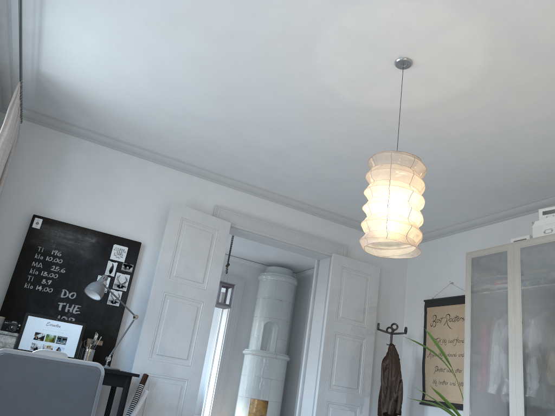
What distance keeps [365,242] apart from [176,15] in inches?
69.5

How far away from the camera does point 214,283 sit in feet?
15.5

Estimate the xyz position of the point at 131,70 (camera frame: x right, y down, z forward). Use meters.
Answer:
(-1.06, -1.07, 3.51)

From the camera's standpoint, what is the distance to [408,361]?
554cm

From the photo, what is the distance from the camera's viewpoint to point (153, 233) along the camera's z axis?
466 centimetres

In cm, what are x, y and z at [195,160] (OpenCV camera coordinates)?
(-82, -56, 481)

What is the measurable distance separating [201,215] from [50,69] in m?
1.86

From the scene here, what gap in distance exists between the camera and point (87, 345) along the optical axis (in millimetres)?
3955

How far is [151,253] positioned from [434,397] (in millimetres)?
3267

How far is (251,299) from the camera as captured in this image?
8241 mm

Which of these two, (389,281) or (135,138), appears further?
(389,281)

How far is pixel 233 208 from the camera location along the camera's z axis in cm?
512

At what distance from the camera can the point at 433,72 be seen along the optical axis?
3045 millimetres

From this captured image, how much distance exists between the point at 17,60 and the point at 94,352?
7.70 feet

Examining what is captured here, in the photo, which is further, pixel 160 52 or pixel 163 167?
pixel 163 167

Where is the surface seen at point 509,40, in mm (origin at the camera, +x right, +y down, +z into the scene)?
(1301, -988, 2698)

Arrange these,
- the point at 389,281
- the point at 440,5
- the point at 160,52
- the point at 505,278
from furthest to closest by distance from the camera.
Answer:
the point at 505,278 > the point at 389,281 > the point at 160,52 > the point at 440,5

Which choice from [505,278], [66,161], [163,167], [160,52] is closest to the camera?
[160,52]

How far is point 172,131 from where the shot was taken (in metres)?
4.31

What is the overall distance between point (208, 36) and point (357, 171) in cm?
202

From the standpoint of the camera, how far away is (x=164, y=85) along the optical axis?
363cm

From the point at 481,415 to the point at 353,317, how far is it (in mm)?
2201

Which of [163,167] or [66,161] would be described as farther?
[163,167]
